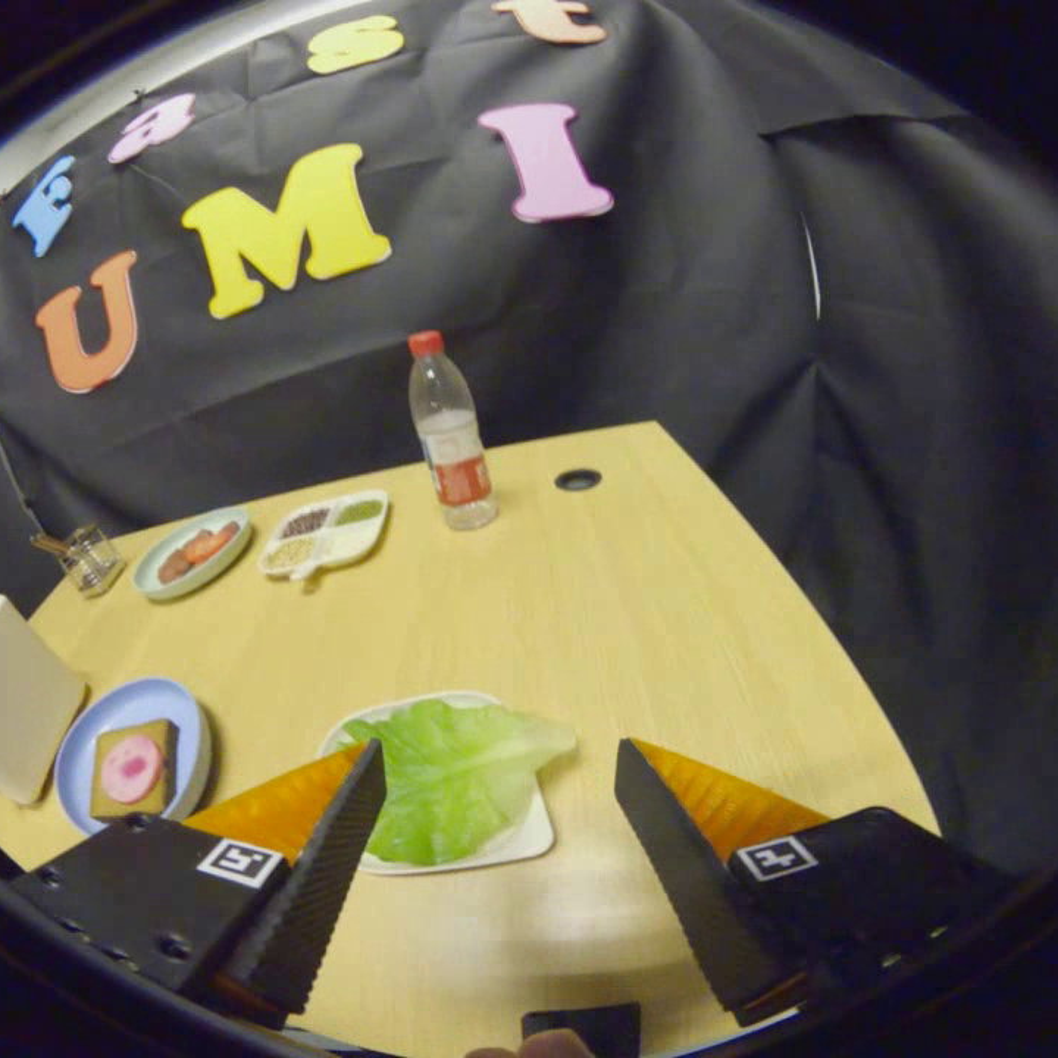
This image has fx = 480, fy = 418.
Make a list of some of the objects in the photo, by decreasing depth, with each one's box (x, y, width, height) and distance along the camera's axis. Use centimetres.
1. yellow letter: [182, 144, 209, 175]; 61.3 cm
2. white divided plate: [257, 489, 134, 91]; 51.2 cm
3. plastic bottle: [409, 331, 89, 199]; 43.0 cm
4. green lettuce leaf: [344, 699, 232, 167]; 22.9 cm
5. white divided plate: [317, 691, 237, 185]; 19.7 cm

